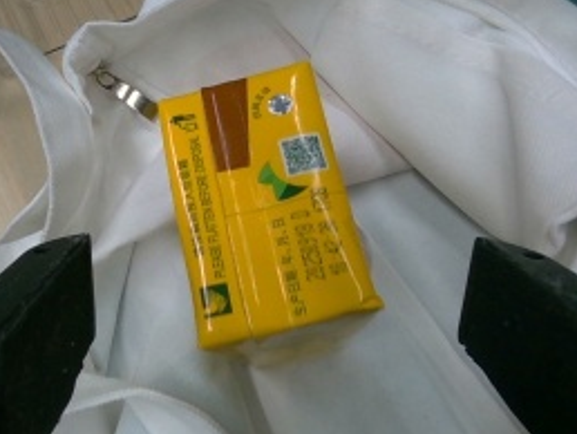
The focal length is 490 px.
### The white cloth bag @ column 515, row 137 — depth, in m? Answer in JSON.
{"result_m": 0.184}

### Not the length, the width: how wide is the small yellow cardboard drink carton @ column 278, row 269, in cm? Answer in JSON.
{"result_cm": 3.9}

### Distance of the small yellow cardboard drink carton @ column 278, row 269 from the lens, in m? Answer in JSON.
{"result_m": 0.106}

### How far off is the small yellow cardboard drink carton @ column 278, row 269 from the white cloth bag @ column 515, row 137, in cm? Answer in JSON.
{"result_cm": 13.2}

